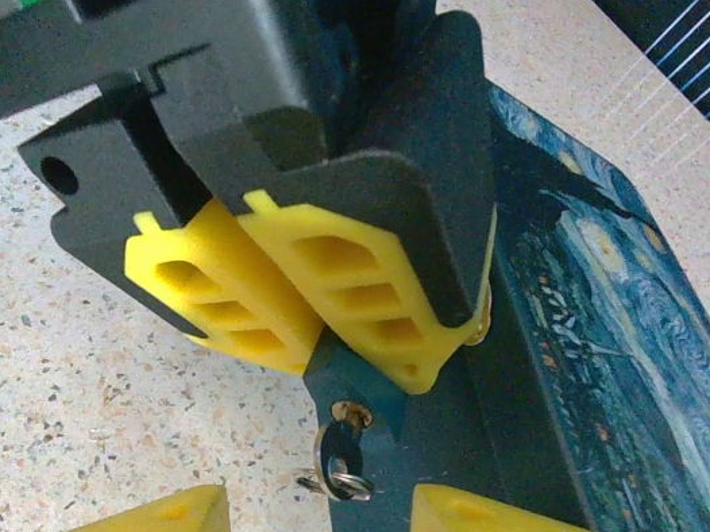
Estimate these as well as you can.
What about the spot seen at (581,323), within 0.1 metres of the jaw tips? Yes or no?
=> Yes
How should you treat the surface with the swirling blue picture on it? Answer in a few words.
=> Avoid scratching the picture.
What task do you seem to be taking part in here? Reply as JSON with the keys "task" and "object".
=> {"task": "unlocking or opening with a key", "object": "dark blue box"}
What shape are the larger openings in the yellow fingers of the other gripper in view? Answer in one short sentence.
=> They are roughly four-sided with rounded corners.
